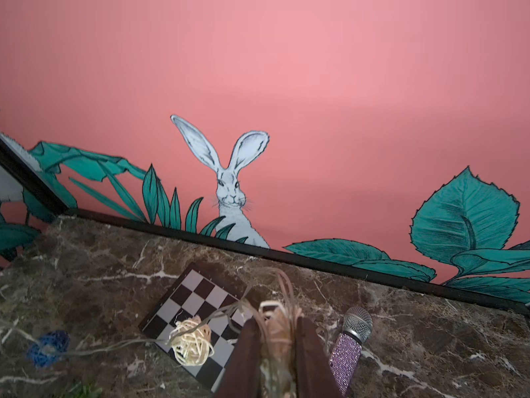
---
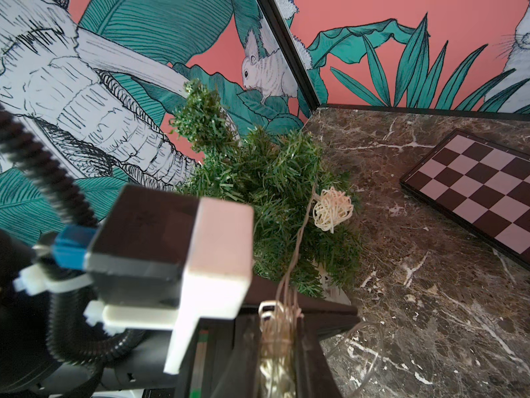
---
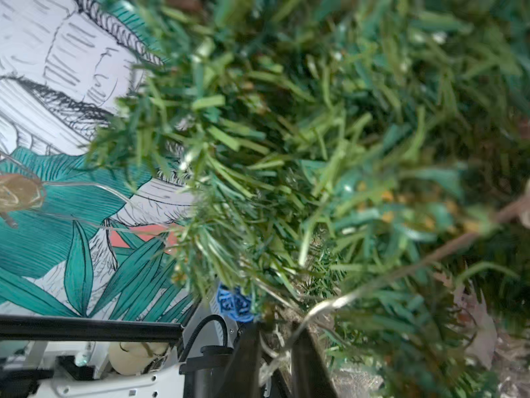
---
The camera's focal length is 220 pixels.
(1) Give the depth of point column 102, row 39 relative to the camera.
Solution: Roughly 0.366 m from the viewpoint.
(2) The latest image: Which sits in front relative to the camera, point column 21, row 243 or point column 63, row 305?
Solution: Point column 21, row 243 is closer to the camera.
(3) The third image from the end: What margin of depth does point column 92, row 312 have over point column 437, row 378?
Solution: Roughly 0.097 m farther from the camera.
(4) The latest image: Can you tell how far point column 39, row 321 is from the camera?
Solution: Estimated at 0.499 m.
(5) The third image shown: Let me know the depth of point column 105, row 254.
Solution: It's 0.515 m away.
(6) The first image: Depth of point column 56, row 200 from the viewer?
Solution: Depth: 0.648 m.
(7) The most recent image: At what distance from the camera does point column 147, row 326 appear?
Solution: I'd say 0.583 m.
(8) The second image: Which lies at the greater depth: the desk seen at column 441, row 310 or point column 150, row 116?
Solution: Probably point column 150, row 116.
